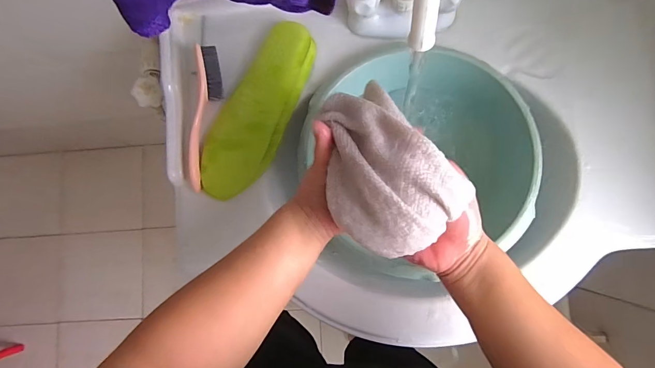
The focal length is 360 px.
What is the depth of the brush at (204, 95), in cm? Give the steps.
Edge pixels: (210, 46), (199, 190)
Real size across the line of sight ≈ 19.1 cm
Size in pixels = √((210 - 199)² + (190 - 46)²) = 144 px
Depth = focal length · real size / size in pixels = 360 · 19.1 / 144 = 47.8 cm
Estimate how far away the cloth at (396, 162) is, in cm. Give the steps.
Edge pixels: (333, 93), (474, 242)
Real size across the line of sight ≈ 17.7 cm
Size in pixels = √((474 - 333)² + (242 - 93)²) = 205 px
Depth = focal length · real size / size in pixels = 360 · 17.7 / 205 = 31.1 cm
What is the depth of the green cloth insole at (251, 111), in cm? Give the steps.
Edge pixels: (301, 24), (214, 198)
Real size across the line of sight ≈ 25.7 cm
Size in pixels = √((301 - 214)² + (198 - 24)²) = 195 px
Depth = focal length · real size / size in pixels = 360 · 25.7 / 195 = 47.4 cm
